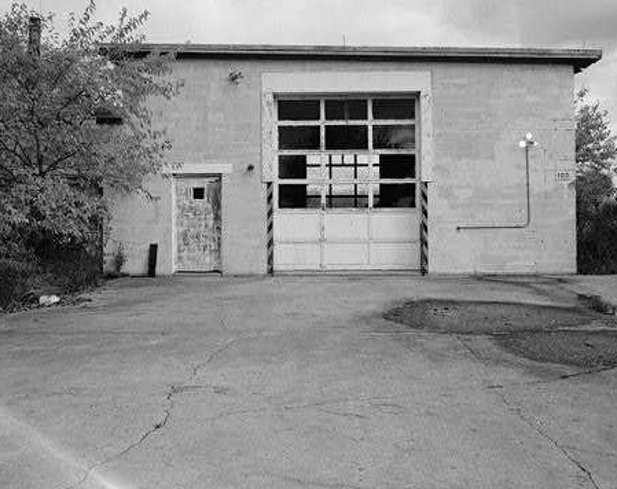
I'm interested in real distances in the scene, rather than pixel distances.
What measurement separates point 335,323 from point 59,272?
15.7ft

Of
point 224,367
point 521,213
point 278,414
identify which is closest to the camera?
point 278,414

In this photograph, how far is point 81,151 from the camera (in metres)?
6.71

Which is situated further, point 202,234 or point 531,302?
point 202,234

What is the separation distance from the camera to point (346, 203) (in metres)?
10.9

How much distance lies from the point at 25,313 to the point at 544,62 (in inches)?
362

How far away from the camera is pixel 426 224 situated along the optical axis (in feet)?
34.5

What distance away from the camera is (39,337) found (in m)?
5.24

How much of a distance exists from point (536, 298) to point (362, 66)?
5.35 meters

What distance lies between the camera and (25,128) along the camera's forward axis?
573 cm

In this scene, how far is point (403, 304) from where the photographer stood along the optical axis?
6.85 m

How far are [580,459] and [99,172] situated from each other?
6.29m

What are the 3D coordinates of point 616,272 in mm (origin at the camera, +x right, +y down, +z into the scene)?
(5341, 482, 9968)

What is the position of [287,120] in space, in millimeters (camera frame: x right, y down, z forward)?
(-381, -2335, 10765)

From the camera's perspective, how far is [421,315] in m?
6.11

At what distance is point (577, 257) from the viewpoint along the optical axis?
1040 centimetres

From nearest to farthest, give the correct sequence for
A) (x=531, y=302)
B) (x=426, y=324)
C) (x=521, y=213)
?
(x=426, y=324) < (x=531, y=302) < (x=521, y=213)

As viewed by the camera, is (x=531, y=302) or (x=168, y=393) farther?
(x=531, y=302)

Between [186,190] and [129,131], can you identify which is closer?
[129,131]

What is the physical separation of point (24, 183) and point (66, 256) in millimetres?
3156

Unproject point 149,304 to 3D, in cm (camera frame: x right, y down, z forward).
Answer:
(-194, 72, 722)

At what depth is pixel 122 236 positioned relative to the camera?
34.6 feet

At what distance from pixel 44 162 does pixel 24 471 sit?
430cm
